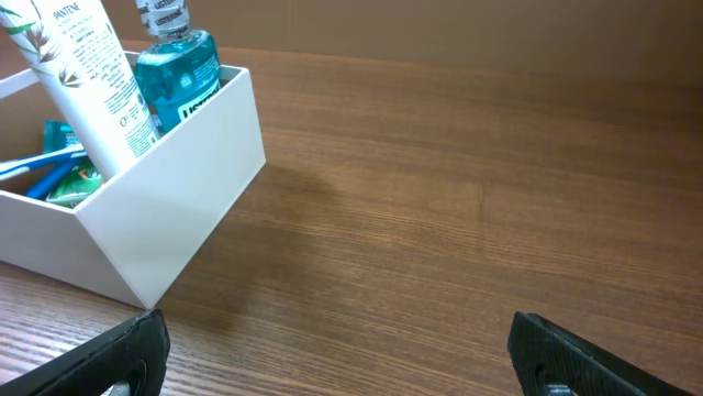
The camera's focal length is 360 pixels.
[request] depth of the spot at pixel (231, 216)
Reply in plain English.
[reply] It's roughly 32.4 cm from the lens.
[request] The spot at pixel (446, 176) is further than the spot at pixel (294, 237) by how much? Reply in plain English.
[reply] It's 6.0 cm deeper.
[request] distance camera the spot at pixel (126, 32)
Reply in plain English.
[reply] Its depth is about 63.8 cm.
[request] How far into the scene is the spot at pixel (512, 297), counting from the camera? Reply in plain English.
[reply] I'd say 26.5 cm.
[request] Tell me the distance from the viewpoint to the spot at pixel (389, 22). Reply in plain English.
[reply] Depth: 54.0 cm.
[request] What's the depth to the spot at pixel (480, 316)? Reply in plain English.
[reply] 25.4 cm from the camera.
